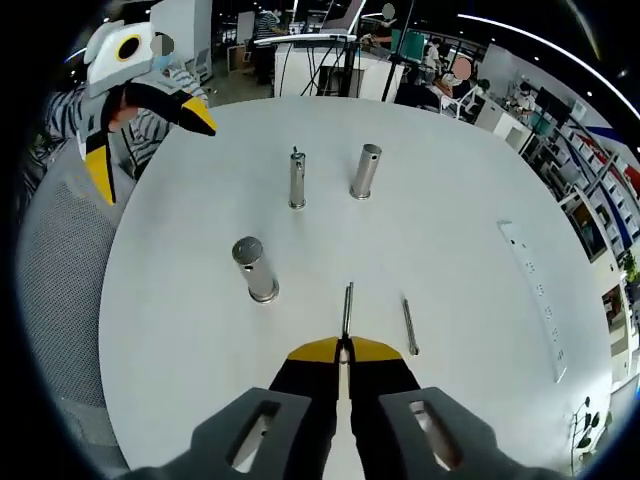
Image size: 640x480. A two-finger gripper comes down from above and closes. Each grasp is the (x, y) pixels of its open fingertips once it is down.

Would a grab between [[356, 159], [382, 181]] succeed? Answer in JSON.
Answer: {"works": true}

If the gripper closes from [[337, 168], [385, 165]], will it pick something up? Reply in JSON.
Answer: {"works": true}

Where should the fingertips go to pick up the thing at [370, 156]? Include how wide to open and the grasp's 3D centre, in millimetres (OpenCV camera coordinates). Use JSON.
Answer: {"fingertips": [[348, 165], [383, 176]], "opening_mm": 41, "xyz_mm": [36, -81, 223]}

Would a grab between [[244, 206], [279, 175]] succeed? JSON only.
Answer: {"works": false, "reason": "finger_hits_object"}

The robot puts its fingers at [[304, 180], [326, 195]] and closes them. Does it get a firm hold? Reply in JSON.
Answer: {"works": false, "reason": "finger_hits_object"}

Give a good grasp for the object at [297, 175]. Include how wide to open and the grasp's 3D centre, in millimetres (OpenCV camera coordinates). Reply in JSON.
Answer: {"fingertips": [[279, 181], [314, 181]], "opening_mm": 35, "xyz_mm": [-36, -63, 201]}

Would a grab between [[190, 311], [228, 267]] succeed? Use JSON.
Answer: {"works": false, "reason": "finger_hits_object"}

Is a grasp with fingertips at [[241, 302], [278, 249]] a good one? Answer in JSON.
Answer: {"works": true}

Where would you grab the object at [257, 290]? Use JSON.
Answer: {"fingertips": [[230, 283], [282, 261]]}

